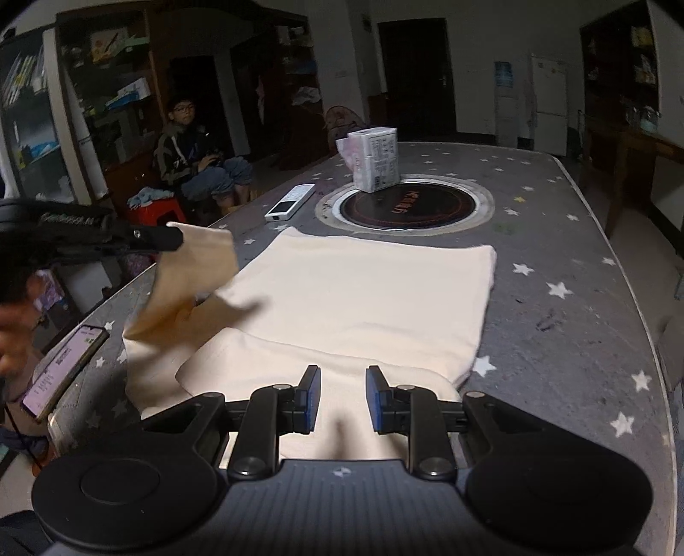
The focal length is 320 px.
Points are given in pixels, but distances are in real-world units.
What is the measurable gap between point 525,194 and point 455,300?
38.6cm

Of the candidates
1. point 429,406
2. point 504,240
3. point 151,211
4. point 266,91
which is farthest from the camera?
point 266,91

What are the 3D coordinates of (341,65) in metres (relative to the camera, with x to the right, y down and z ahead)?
(-0.006, -3.055, 3.411)

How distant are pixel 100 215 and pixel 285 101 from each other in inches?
158.21

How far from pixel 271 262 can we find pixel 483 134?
15.693ft

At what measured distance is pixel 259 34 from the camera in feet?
9.267

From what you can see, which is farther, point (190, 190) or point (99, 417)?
point (190, 190)

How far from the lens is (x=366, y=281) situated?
13.22 inches

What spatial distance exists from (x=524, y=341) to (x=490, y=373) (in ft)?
0.165

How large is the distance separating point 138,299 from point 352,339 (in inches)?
13.02

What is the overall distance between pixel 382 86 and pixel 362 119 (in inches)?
36.97

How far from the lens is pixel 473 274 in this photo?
1.013ft

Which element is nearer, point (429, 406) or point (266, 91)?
point (429, 406)

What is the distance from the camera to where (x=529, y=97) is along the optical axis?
3212mm

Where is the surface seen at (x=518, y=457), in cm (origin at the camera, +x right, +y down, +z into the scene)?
(3.6, 3.3, 5.2)

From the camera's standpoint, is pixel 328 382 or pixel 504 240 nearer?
pixel 328 382

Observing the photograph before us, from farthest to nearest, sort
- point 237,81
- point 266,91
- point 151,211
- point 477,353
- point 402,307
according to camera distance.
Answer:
point 237,81 > point 266,91 > point 151,211 > point 402,307 > point 477,353

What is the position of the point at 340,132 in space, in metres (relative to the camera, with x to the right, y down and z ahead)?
(-0.012, -2.168, 3.822)

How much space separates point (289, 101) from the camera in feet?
11.074

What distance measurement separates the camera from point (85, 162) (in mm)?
1289

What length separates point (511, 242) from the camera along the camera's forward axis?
0.374 meters

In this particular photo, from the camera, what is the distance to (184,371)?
0.789ft

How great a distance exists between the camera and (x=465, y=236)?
1.321 ft
